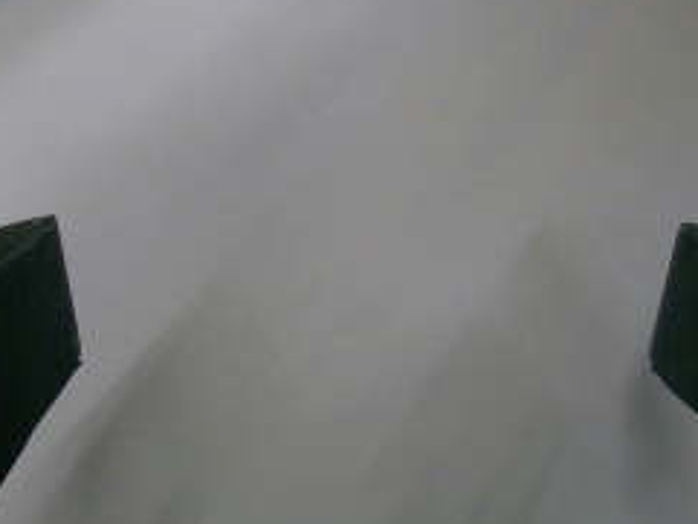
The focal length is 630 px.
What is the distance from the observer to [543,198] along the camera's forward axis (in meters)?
0.13

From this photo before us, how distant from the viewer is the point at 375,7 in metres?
0.16

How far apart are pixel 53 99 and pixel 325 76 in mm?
63

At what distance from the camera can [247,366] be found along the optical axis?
116mm

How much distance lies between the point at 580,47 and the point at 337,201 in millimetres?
72

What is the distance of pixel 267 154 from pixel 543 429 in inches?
3.07

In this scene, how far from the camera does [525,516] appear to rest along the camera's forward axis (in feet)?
0.35

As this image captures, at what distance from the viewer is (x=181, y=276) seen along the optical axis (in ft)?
0.41

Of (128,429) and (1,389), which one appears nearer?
(1,389)

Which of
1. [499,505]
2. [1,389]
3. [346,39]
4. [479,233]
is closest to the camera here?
[1,389]

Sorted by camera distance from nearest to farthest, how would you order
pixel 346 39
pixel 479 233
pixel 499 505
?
pixel 499 505 < pixel 479 233 < pixel 346 39

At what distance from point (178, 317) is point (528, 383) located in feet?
0.22

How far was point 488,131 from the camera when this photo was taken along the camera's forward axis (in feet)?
0.46

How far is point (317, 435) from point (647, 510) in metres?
0.06

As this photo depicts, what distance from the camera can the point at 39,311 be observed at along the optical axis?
0.08 m

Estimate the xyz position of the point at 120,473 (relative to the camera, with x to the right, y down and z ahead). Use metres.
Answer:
(-0.040, 0.037, 0.107)

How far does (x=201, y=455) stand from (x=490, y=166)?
0.08 meters

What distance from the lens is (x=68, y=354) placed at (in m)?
0.09

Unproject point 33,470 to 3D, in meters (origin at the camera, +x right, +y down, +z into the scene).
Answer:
(-0.055, 0.036, 0.106)

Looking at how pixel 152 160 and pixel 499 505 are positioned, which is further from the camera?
pixel 152 160

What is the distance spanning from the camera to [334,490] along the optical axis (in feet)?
0.35

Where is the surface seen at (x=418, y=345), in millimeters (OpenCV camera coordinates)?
(13, 16, 119)

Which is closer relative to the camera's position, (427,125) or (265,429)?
(265,429)
